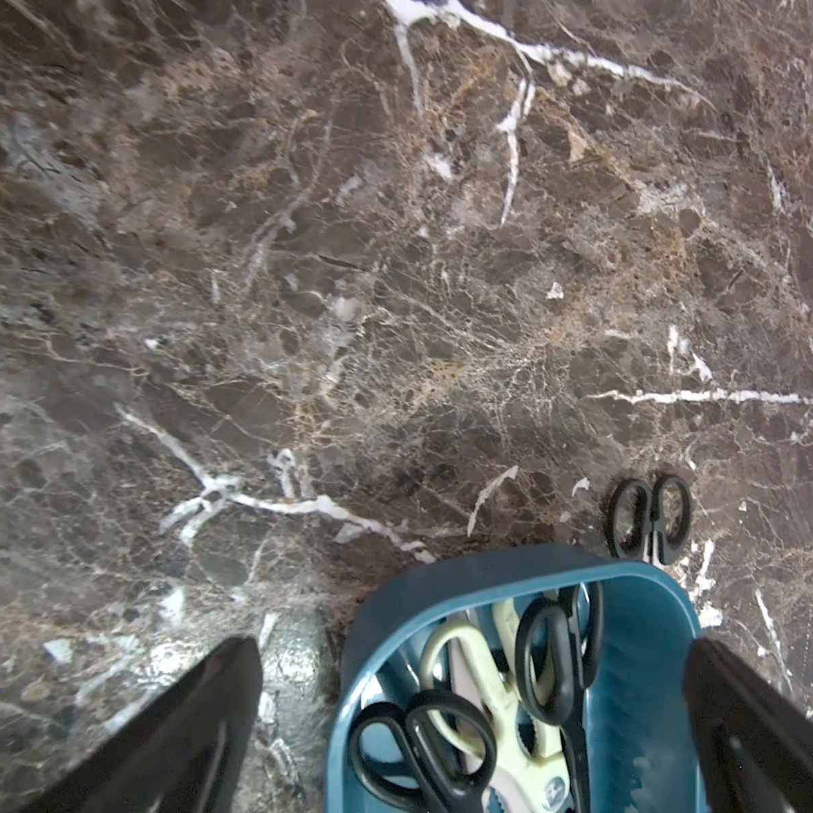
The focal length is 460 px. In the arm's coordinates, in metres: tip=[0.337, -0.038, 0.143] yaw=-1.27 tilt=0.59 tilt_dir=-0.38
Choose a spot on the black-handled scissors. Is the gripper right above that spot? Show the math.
Black-handled scissors: at (438, 777)
Going straight down, the gripper lands at: (363, 515)
Error right in the image ~ 0.025 m
Error up in the image ~ -0.104 m
Image right, in the arm's axes = (cos(yaw), sin(yaw)) = (cos(-1.27), sin(-1.27)) = (0.296, -0.955)
Image up, in the arm's axes = (-sin(yaw), cos(yaw)) = (0.955, 0.296)
Move = error right * image right + error up * image up = 0.025 * (0.296, -0.955) + (-0.104) * (0.955, 0.296) = (-0.092, -0.055) m
Target = tip + move = (0.337, -0.038) + (-0.092, -0.055) = (0.245, -0.093) m
Distance to move = sqrt((-0.092)**2 + (-0.055)**2) = 0.107 m
Lined up (within 0.02 m)? 0.107 >= 0.02, so no
